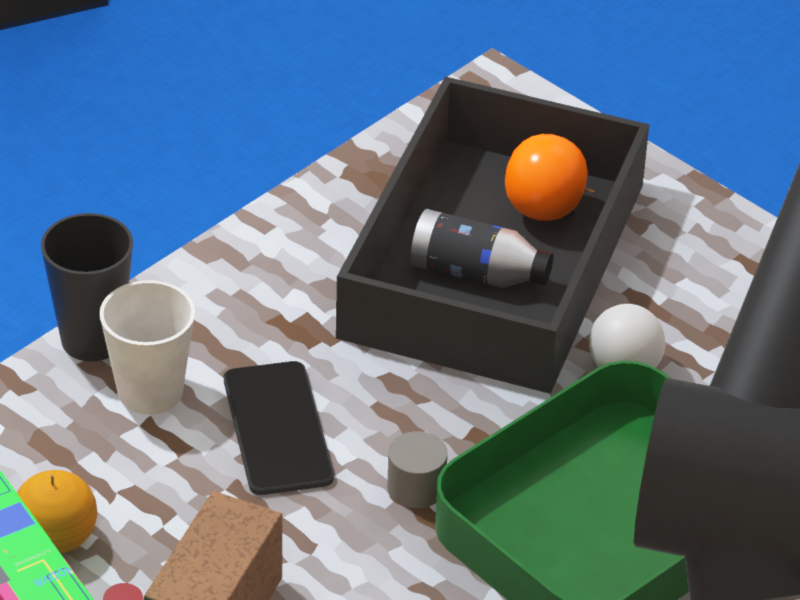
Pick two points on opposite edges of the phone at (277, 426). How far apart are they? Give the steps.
Actual size ≈ 7.2 cm
Endpoints: (237, 437), (318, 417)
Apparent size = √((318 − 237)² + (437 − 417)²) = 83 px
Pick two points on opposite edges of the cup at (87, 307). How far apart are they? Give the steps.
Actual size ≈ 13.0 cm
Endpoints: (87, 213), (87, 360)
Apparent size = 360 − 213 = 147 px
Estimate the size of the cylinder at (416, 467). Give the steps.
Actual size ≈ 6.4 cm
Endpoints: (415, 507), (418, 431)
Apparent size = √((418 − 415)² + (507 − 431)²) = 76 px
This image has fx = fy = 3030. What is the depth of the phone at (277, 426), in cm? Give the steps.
Distance = focal length × actual size / apparent size = 3030 × 7.2 / 83 = 262.8 cm
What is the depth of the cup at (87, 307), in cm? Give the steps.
Distance = focal length × actual size / apparent size = 3030 × 13.0 / 147 = 268.0 cm
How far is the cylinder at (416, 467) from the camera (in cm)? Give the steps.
Distance = focal length × actual size / apparent size = 3030 × 6.4 / 76 = 255.2 cm
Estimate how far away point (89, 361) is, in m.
2.660
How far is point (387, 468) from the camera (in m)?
2.574
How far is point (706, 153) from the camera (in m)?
4.360
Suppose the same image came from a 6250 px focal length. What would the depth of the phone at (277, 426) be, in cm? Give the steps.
Distance = focal length × actual size / apparent size = 6250 × 7.2 / 83 = 542.2 cm
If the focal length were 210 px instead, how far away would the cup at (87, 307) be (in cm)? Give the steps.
Distance = focal length × actual size / apparent size = 210 × 13.0 / 147 = 18.6 cm
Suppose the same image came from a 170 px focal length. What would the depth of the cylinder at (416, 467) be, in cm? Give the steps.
Distance = focal length × actual size / apparent size = 170 × 6.4 / 76 = 14.3 cm
